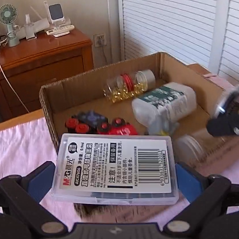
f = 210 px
(1) Compute the depth of the desk @ [9, 151] in camera coordinates.
A) 23 inches
B) 41 inches
C) 13 inches
D) 7 inches
Solution: C
(2) Let me know the depth of the spot at pixel [103, 216].
A) 4 inches
B) 7 inches
Solution: B
(3) What's the distance from my viewpoint to the spot at pixel [45, 176]?
A) 1 inch
B) 2 inches
C) 10 inches
D) 5 inches
Solution: D
(4) Report the depth value at the spot at pixel [58, 178].
A) 5 inches
B) 12 inches
C) 25 inches
Solution: A
